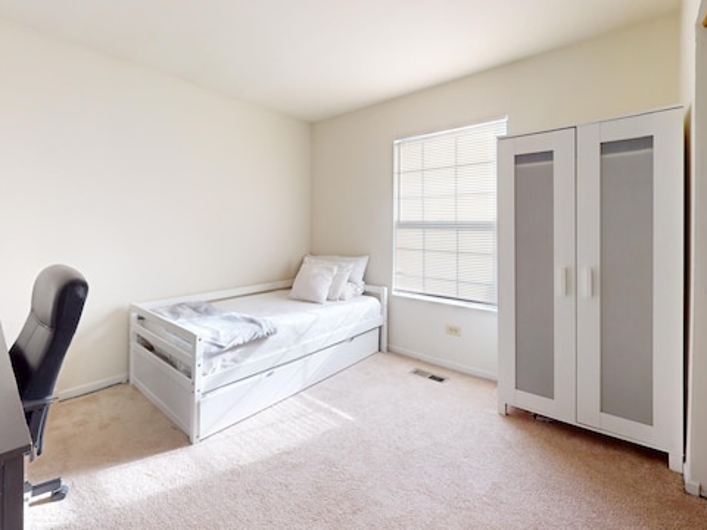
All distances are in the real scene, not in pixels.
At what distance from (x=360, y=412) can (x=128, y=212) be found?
7.66 ft

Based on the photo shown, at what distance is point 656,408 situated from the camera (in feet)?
7.00

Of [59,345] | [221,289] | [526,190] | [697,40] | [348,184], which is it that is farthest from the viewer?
[348,184]

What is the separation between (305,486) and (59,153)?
2674 mm

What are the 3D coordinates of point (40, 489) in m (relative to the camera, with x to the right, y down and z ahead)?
(-1.39, 1.00, 1.46)

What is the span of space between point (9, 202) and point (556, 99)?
3.88m

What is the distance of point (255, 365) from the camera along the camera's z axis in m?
2.37

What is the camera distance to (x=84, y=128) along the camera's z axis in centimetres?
244

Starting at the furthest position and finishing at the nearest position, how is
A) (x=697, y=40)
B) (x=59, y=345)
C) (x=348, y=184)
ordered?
1. (x=348, y=184)
2. (x=697, y=40)
3. (x=59, y=345)

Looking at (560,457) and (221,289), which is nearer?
(560,457)

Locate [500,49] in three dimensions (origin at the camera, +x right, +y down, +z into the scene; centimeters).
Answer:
(104, -157, 283)

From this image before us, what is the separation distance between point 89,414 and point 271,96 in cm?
309

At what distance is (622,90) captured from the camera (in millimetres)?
2688

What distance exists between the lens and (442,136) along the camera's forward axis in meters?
3.48

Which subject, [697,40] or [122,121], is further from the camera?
[122,121]

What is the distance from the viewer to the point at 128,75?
267cm

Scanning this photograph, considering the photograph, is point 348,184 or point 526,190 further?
point 348,184

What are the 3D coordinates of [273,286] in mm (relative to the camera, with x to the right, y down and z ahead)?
(-909, 236, 3966)

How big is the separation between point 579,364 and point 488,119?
197 cm

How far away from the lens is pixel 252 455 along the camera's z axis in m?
1.96

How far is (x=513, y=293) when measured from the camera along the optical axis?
2.52m

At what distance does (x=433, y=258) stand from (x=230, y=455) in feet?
7.98

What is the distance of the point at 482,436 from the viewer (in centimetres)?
232
